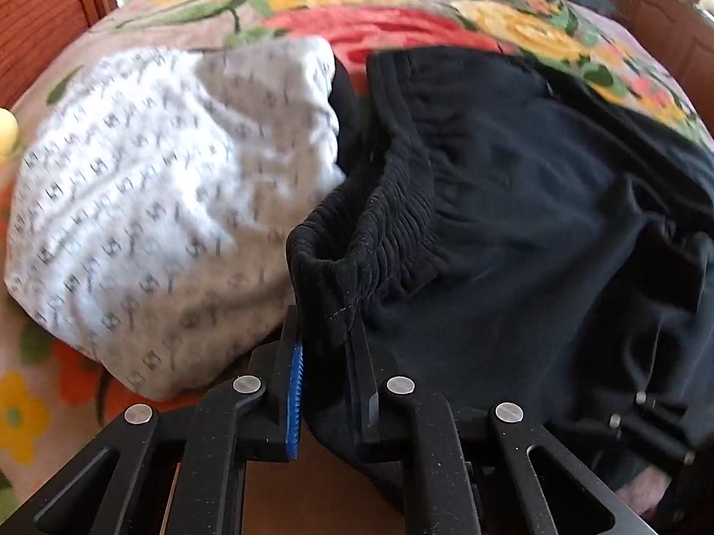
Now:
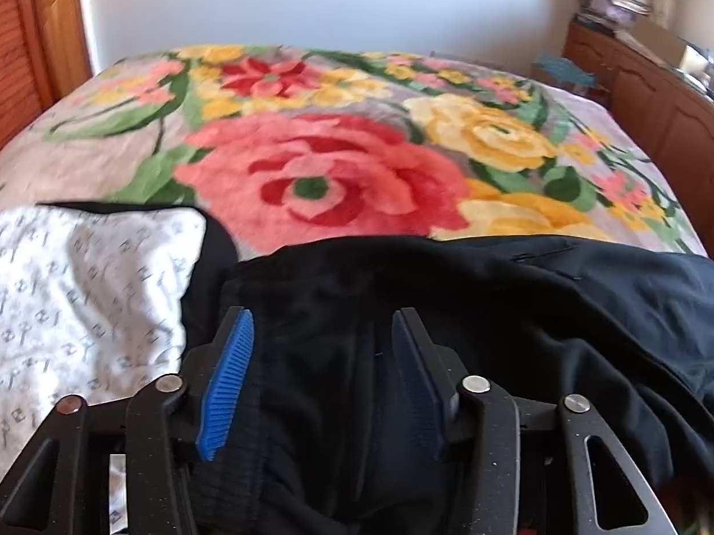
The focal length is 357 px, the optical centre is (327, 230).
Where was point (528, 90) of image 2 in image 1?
[557, 6]
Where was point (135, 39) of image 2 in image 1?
out of view
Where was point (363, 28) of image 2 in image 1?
out of view
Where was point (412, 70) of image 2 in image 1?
out of view
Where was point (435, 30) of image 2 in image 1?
out of view
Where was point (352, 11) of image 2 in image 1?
out of view
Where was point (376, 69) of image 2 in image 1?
out of view
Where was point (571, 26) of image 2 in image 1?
out of view
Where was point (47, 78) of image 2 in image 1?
out of view
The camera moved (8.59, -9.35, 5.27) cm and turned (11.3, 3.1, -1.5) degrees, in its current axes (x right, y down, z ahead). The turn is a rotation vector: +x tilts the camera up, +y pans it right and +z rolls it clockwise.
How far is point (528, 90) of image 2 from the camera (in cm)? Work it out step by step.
Match in image 1: (557, 6)
Lens distortion: too large to triangulate
Depth by eye ≈ 77.4 cm
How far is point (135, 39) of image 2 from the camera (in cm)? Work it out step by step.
Match in image 1: out of view, so can't triangulate
Depth by eye ≈ 150.2 cm
